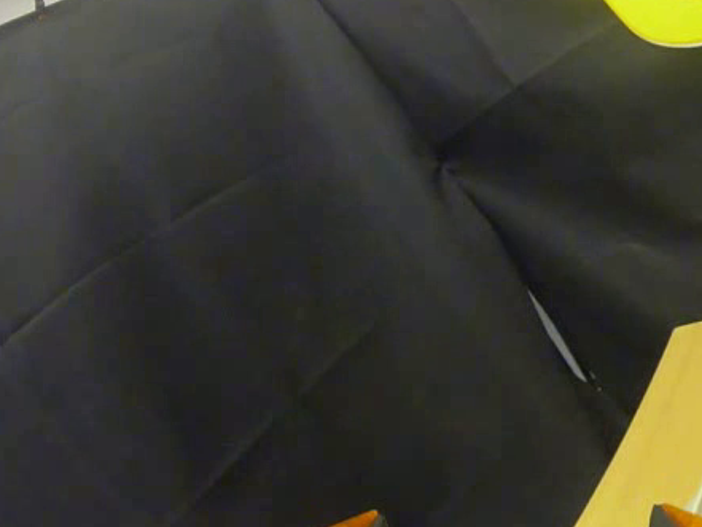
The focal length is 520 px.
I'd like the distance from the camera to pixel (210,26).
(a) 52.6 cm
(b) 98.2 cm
b

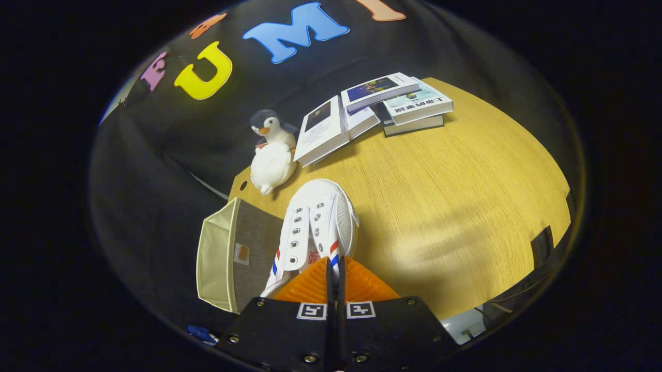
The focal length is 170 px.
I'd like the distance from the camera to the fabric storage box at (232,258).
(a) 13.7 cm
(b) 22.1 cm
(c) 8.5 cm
b

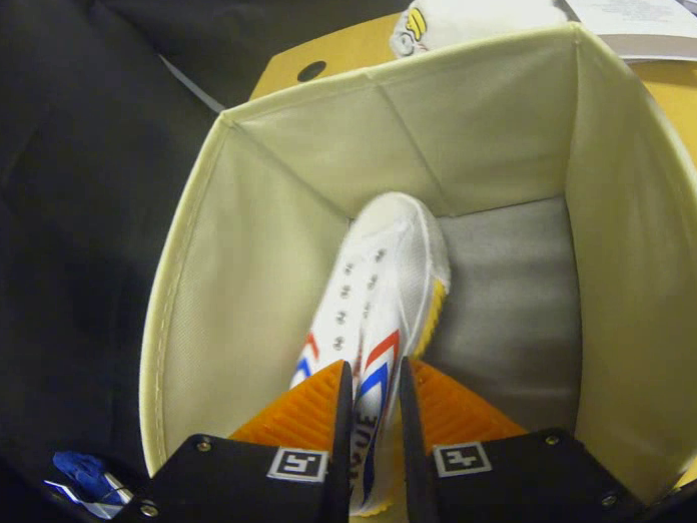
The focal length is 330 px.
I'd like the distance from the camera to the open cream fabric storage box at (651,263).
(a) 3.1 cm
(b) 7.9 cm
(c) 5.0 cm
b

